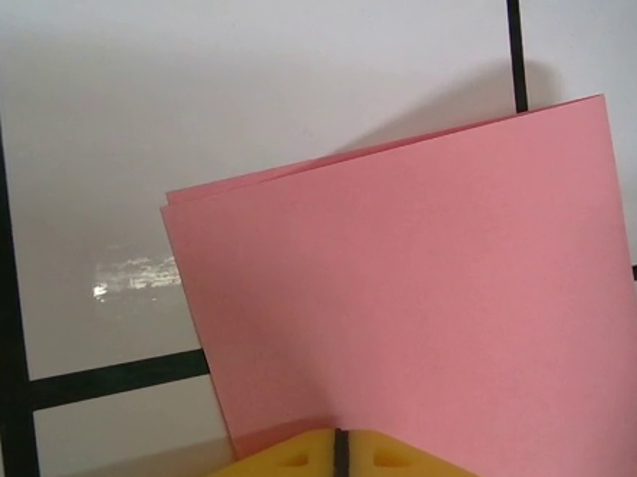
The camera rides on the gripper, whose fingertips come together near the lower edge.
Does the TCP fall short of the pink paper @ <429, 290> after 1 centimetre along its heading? yes
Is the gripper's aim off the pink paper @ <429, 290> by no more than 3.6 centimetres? yes
